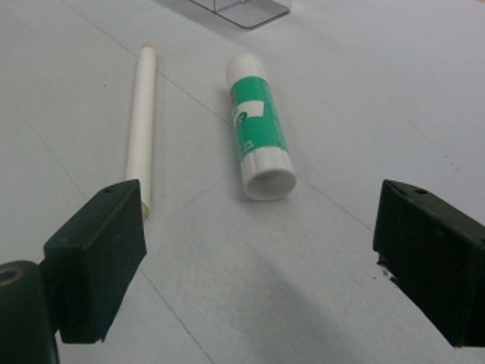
**Question:** which is deeper the glue stick near (258,129) or the white stick near (141,114)
**Answer:** The white stick.

**Question:** In the real world, how wide is the glue stick near (258,129)? A rough figure will do.
**Answer:** 24 millimetres.

**Question:** Please compute the straight-line distance between the white stick near (141,114) and the glue stick near (258,129). A rough figure will do.
**Answer:** 73 millimetres.

